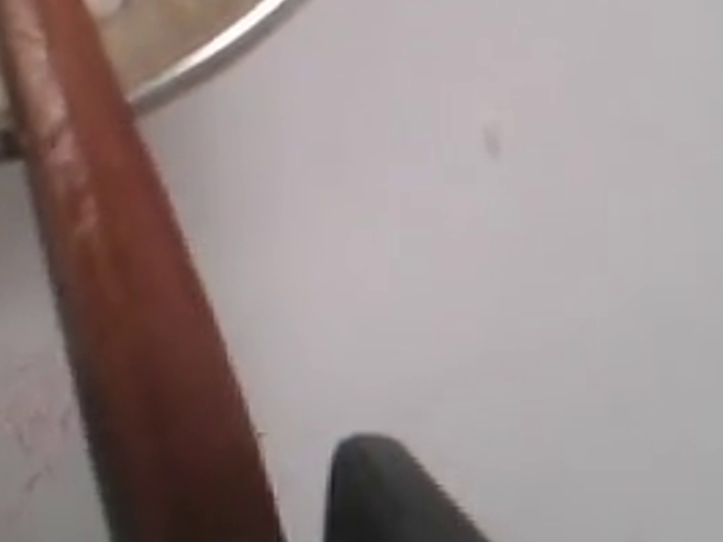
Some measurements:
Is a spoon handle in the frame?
Yep
